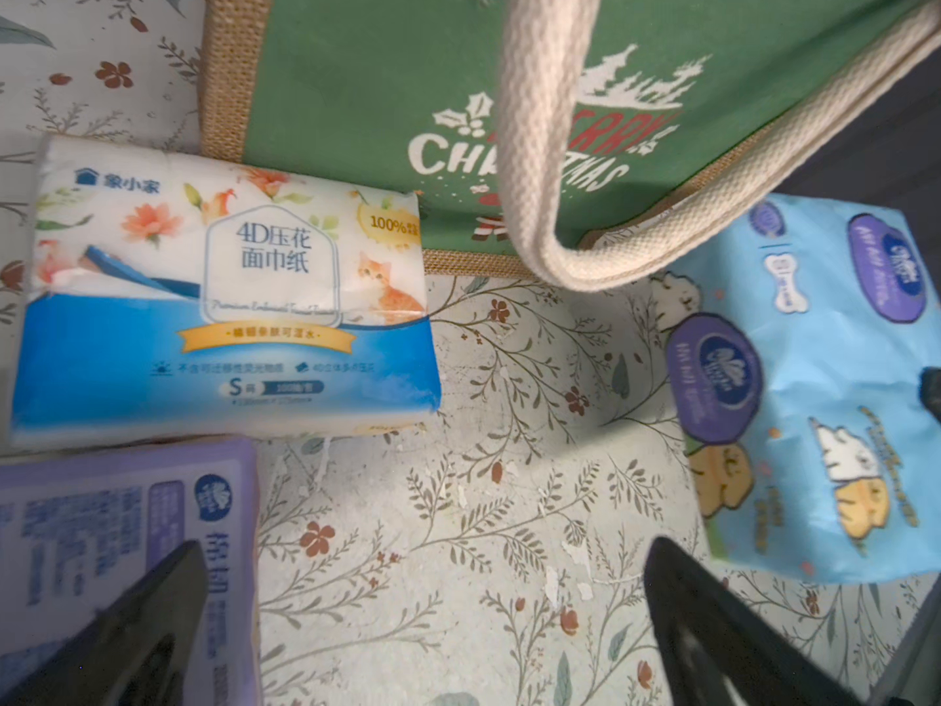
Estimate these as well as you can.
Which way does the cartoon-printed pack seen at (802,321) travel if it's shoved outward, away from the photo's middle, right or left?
right

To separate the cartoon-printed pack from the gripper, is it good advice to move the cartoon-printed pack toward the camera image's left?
no

